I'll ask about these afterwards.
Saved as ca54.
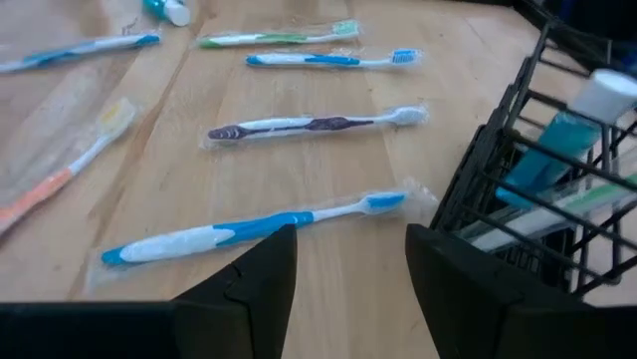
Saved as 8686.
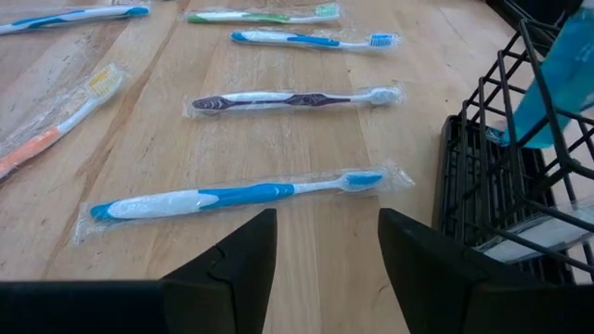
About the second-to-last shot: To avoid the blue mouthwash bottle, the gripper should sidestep left.
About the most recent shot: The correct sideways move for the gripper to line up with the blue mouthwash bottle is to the right.
